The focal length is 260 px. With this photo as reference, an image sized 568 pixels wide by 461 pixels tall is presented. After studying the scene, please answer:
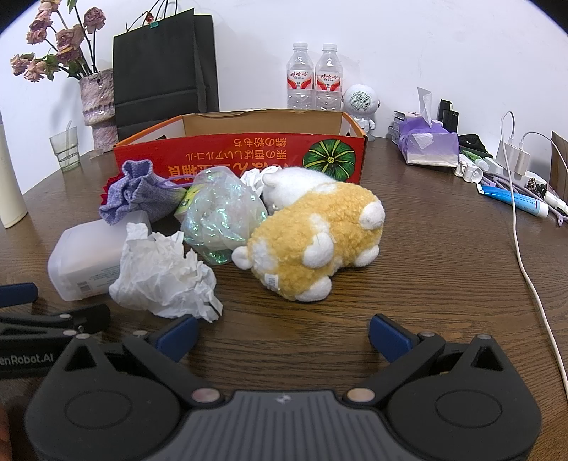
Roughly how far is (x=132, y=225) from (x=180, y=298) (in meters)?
0.057

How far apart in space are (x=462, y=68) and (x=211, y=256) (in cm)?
72.3

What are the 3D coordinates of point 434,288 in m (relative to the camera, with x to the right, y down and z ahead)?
(0.115, 0.025, 0.179)

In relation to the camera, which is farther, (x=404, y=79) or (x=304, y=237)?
(x=404, y=79)

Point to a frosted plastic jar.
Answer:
(85, 255)

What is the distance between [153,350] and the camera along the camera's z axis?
0.073 metres

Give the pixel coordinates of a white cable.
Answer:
[518, 252]

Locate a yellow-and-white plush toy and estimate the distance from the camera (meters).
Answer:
(320, 234), 0.145 meters

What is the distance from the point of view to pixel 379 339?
0.116 m

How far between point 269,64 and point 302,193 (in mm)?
518

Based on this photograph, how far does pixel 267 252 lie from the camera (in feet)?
0.498

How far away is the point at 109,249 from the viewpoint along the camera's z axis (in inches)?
6.16

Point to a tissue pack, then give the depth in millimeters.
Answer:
(430, 142), 365 millimeters

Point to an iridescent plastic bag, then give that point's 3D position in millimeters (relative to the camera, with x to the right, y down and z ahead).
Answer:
(220, 220), at (-43, -24, 173)

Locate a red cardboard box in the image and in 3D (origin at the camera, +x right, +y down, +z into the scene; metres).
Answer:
(249,156), at (-0.040, -0.112, 0.281)

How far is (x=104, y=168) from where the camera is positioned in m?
0.437

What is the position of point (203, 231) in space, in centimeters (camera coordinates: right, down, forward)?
(-5.7, -1.7, 18.0)

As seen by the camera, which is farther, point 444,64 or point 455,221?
point 444,64

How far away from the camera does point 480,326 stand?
147mm

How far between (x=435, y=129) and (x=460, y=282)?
0.309 m

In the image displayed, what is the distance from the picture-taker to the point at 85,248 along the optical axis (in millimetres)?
155

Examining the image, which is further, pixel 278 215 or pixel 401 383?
pixel 278 215

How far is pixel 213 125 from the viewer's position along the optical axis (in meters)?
0.462
